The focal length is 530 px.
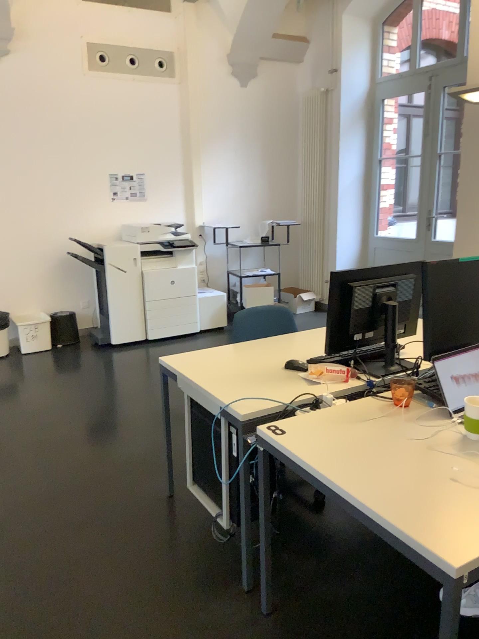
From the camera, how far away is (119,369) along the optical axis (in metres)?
4.64

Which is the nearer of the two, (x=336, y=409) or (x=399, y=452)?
(x=399, y=452)

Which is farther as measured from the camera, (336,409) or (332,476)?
(336,409)

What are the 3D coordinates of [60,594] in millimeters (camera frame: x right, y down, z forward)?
(-688, 1084, 2045)

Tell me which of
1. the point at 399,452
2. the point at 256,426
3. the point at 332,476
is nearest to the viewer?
the point at 332,476

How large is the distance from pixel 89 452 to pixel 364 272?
6.42 ft

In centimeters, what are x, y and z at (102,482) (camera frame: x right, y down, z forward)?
(-72, 90, 282)

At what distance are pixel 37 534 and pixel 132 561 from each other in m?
0.50

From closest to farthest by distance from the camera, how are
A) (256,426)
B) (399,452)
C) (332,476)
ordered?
1. (332,476)
2. (399,452)
3. (256,426)

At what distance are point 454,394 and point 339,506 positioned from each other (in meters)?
0.94

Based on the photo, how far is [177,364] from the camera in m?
2.41

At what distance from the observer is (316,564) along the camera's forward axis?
7.12 ft

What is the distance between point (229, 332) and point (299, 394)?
0.95 metres

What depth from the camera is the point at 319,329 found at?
302 centimetres

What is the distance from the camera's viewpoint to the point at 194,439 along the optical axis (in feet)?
7.82

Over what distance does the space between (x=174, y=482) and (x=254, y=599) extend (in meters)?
0.82

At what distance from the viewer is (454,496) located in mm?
1353

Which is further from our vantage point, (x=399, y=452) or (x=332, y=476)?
(x=399, y=452)

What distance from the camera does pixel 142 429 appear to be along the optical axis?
344 centimetres

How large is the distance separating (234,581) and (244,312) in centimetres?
140

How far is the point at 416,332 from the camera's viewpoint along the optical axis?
2129 mm

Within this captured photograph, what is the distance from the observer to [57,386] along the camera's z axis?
166 inches

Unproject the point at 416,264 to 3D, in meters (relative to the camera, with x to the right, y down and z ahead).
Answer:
(0.69, -0.18, 2.05)
